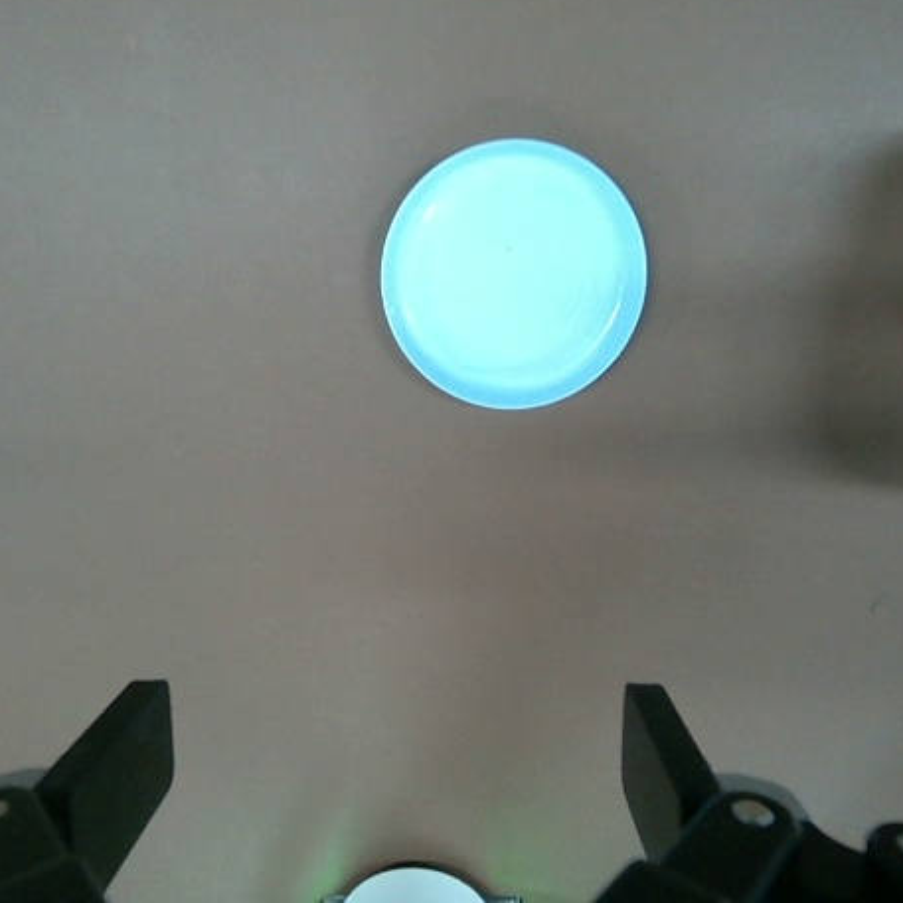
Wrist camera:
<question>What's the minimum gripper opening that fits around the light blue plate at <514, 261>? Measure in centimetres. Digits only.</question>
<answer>18.7</answer>
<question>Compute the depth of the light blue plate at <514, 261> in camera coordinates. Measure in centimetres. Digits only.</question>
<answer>54.6</answer>
